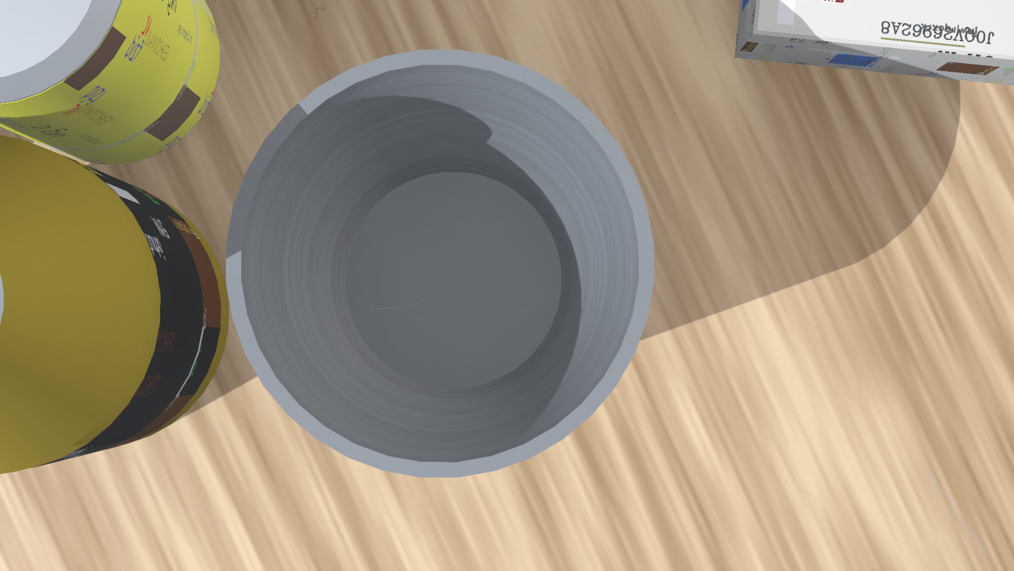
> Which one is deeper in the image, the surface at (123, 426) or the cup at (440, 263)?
the cup at (440, 263)
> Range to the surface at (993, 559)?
0.512 m
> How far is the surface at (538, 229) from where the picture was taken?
0.510 m
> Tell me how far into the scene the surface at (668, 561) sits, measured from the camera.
0.512 m
